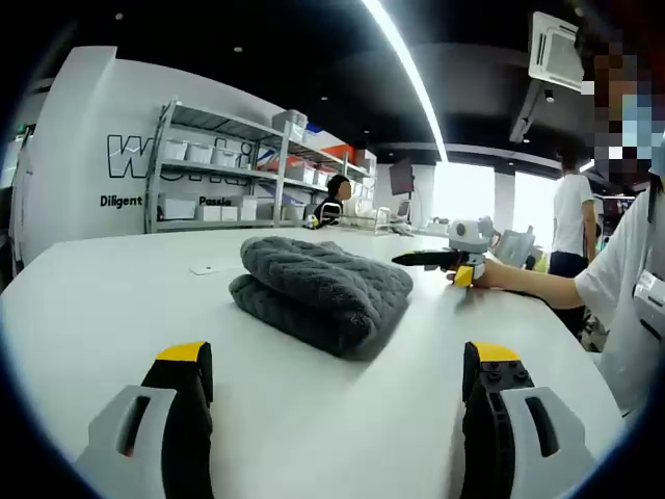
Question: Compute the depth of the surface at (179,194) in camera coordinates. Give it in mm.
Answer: The surface at (179,194) is at a depth of 2055 millimetres.

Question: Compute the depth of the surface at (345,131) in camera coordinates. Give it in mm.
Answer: The surface at (345,131) is at a depth of 4603 millimetres.

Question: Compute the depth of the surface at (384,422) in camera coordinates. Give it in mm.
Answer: The surface at (384,422) is at a depth of 98 millimetres.

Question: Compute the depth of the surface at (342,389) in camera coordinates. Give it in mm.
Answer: The surface at (342,389) is at a depth of 128 millimetres.

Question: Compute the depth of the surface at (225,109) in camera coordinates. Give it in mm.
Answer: The surface at (225,109) is at a depth of 2323 millimetres.

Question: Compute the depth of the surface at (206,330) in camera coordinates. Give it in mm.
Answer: The surface at (206,330) is at a depth of 173 millimetres.

